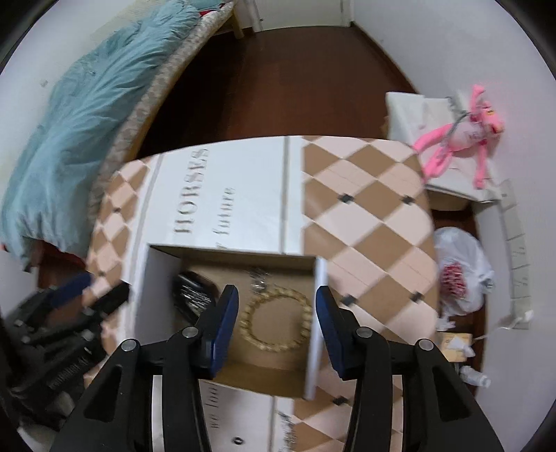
Let me know the depth of the spot at pixel (444, 228). Give it in inches. Leave out the unit.
Answer:
21.4
Find the difference in distance from the camera, the spot at pixel (302, 239) versus the spot at pixel (310, 316). Give it in inches. Leave out the unit.
Answer:
1.3
what's the real distance the spot at pixel (310, 316) to the spot at pixel (173, 251)
Give it in inches. Leave out the unit.
Answer:
6.3
